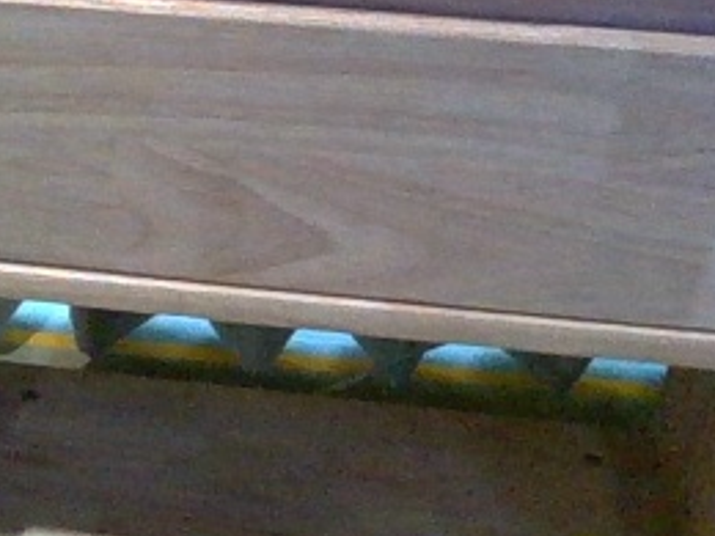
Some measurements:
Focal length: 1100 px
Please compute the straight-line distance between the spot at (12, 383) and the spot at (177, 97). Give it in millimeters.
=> 562mm
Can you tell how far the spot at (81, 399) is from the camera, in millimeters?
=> 906mm
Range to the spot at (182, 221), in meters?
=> 0.459m
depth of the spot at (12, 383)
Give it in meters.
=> 0.912m
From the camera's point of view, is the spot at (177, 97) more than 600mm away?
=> no
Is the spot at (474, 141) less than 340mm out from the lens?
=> no
